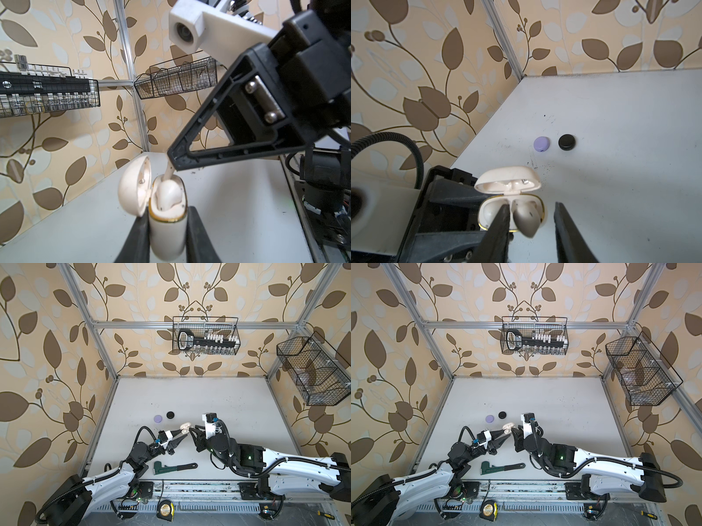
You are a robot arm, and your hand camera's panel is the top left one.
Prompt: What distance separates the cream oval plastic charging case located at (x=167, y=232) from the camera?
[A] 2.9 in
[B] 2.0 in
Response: [A] 2.9 in

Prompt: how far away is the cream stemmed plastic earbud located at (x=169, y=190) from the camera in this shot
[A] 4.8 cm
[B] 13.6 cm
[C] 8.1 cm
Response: [C] 8.1 cm

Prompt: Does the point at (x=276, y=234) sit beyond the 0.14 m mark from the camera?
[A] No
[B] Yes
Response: [B] Yes

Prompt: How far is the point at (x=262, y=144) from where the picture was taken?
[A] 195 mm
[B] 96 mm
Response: [B] 96 mm

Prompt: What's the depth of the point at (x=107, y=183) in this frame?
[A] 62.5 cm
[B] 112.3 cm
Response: [A] 62.5 cm

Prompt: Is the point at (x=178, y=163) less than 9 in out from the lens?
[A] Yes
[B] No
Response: [A] Yes

